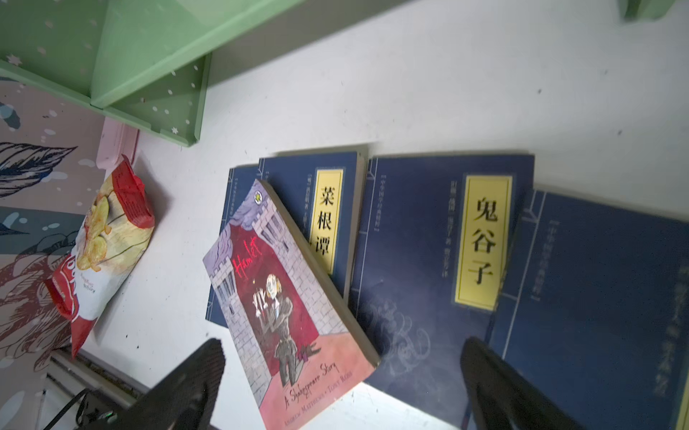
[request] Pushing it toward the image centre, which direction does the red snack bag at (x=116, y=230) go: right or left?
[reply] Right.
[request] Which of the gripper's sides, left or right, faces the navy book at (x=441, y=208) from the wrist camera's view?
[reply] Right.
